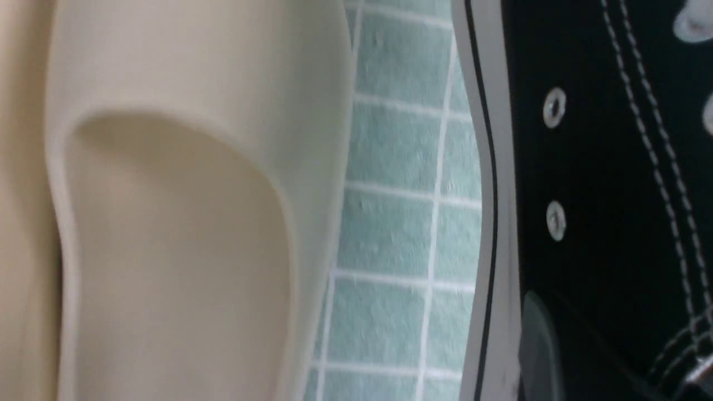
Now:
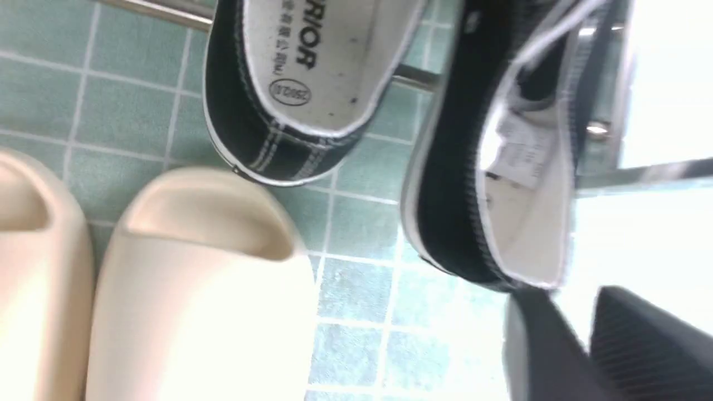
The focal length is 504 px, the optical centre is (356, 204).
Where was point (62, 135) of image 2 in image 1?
out of view
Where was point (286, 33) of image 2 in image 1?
out of view
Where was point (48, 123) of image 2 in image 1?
out of view
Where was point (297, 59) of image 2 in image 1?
out of view
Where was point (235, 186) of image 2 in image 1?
out of view
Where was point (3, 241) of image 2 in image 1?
out of view
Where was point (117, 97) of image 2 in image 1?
out of view
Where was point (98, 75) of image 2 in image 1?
out of view
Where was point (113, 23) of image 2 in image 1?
out of view
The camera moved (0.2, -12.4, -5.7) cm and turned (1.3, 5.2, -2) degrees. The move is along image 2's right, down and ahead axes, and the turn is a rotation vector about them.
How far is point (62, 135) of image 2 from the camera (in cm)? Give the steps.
In image 1: out of view, so can't triangulate
Estimated depth ~ 26.8 cm
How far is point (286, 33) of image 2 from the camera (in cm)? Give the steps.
In image 1: out of view, so can't triangulate
Estimated depth ~ 20.9 cm
